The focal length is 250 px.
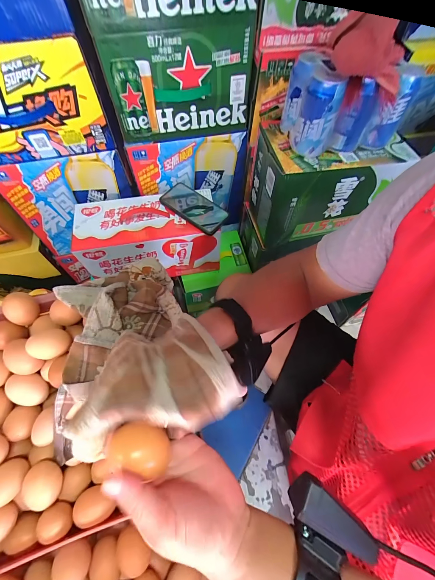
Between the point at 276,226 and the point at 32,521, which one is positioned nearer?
the point at 32,521

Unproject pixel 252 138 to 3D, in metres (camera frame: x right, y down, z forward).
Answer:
(0.080, -0.346, 0.579)

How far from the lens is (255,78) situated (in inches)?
18.80

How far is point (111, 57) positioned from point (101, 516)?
0.702m

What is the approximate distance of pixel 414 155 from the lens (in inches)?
18.41

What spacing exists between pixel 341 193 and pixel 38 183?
25.78 inches

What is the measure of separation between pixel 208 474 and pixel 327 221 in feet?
1.741

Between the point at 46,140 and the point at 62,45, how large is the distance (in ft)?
0.551

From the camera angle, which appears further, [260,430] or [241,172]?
[260,430]

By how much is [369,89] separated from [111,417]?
547 mm

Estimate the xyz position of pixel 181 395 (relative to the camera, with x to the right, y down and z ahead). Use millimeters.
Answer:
(-29, 85, 203)

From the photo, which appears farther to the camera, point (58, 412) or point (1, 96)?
point (1, 96)

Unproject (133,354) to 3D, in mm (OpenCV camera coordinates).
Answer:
(-79, 61, 239)

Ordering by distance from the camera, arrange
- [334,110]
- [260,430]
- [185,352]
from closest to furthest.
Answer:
[185,352] < [334,110] < [260,430]

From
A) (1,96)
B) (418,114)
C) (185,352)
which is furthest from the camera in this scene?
(418,114)

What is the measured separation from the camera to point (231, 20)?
42.3 cm

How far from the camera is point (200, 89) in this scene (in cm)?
48.0

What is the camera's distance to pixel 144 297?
1.209 feet

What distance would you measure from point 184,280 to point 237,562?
58.5 cm

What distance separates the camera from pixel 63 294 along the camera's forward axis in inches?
14.13

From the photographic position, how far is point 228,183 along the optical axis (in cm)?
67.1

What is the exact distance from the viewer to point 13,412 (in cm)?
34.8

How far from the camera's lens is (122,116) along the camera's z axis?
0.511 metres
